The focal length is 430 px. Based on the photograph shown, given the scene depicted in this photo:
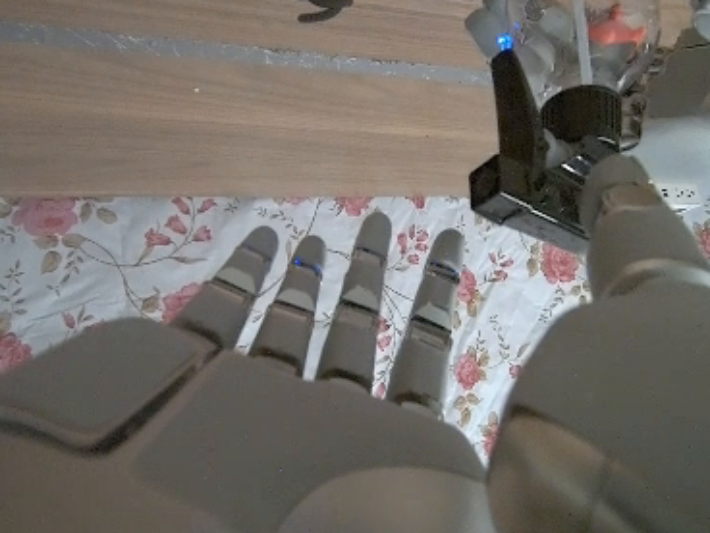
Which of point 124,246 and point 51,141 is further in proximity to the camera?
point 124,246

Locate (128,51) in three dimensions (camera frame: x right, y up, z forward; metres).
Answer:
(-0.159, 0.140, 0.320)

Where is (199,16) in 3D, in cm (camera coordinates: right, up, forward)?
(-10.2, 15.3, 29.8)

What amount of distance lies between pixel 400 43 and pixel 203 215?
0.34m

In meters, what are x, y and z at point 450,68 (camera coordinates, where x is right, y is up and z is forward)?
(0.085, 0.159, 0.376)

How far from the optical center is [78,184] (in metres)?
0.49

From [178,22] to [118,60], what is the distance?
0.06m

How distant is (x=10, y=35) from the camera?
0.30 metres

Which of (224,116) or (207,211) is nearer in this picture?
(224,116)

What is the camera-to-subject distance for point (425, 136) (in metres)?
0.49

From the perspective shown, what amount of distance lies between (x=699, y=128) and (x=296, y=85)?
11.41 inches

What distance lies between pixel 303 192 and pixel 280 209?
41mm

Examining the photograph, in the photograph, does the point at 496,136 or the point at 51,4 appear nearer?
the point at 51,4

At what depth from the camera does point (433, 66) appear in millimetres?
374

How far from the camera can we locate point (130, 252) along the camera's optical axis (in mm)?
540

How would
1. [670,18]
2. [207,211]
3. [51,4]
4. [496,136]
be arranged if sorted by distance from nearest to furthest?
[51,4]
[670,18]
[496,136]
[207,211]

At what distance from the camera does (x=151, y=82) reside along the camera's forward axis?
0.35 metres

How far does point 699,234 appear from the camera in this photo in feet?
2.66

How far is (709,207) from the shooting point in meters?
0.83

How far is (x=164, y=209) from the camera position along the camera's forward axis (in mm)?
559

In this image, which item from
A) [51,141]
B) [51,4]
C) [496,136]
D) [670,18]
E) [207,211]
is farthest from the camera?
[207,211]

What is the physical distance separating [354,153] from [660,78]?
12.92 inches

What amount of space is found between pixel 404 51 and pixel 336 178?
22.7 cm
